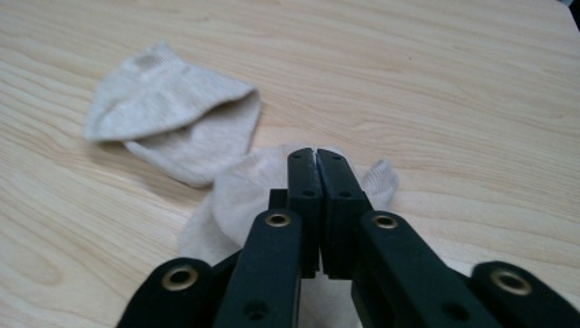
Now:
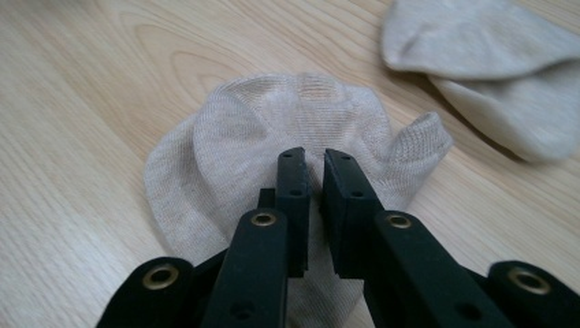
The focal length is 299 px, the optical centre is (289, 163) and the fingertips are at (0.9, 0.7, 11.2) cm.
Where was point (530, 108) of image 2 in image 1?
[202, 145]
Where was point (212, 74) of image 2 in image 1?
out of view
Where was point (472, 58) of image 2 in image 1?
[146, 119]
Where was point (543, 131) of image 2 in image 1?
[203, 162]
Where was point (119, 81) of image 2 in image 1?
out of view
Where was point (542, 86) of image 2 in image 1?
[216, 124]
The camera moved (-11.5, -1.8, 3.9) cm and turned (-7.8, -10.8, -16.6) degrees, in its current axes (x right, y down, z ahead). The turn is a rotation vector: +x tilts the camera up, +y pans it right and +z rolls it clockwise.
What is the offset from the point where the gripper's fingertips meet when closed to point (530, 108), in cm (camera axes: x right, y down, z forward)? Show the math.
In image 1: (202, 145)
Lens distortion: small
Without the rotation = (202, 145) rotated by (7.8, 10.8, 16.6) degrees = (273, 89)
Shift in x = 273 − 530 = -257 px
Pixels from centre = 273 − 289 = -16 px
Depth = (focal length × move right − pixels from centre × move ahead) / shift = (299 × (-11.5) − (-16) × 3.9) / (-257) = (-3438.5 − (-62.4)) / (-257) = -3376.1 / (-257) = 13.1 cm
Right of the camera ≈ 10.7 cm
Down from the camera ≈ -2.5 cm
Offset = (right, down, depth) − fingertips = (10.7, -2.5, 13.1) − (0.9, 0.7, 11.2) = (9.8, -3.2, 1.9) cm
Between the fingers? no
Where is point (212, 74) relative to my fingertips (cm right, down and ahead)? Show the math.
In image 1: out of view, so can't triangulate
Estimated depth ≈ 14.1 cm
Right of the camera = (x − centre x) × depth / focal length = (212 − 289) × 14.1 / 299 = -3.6 cm
Down from the camera = (y − centre y) × depth / focal length = (74 − 163) × 14.1 / 299 = -4.2 cm
Offset = (right, down, depth) − fingertips = (-3.6, -4.2, 14.1) − (0.9, 0.7, 11.2) = (-4.5, -4.9, 2.9) cm
Between the fingers? no
